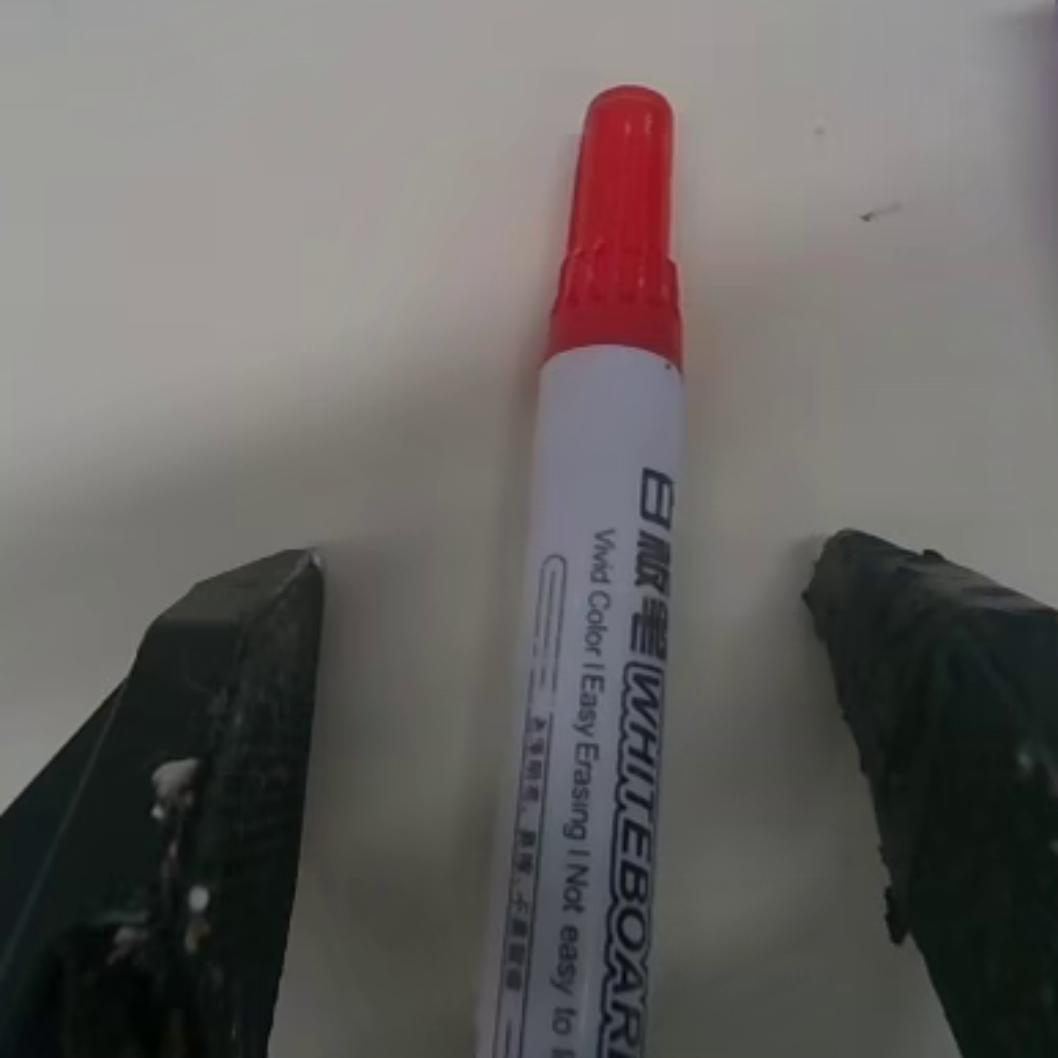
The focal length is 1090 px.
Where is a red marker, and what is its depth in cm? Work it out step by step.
Pixel: (583, 731)
Edges: (525, 610), (669, 622)
Apparent size = √((669 - 525)² + (622 - 610)²) = 144 px
Real size ≈ 1.3 cm
Distance from the camera = focal length · real size / apparent size = 1090 · 1.3 / 144 = 9.8 cm
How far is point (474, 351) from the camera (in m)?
0.12
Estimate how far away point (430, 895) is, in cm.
10.0
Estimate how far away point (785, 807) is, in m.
0.10
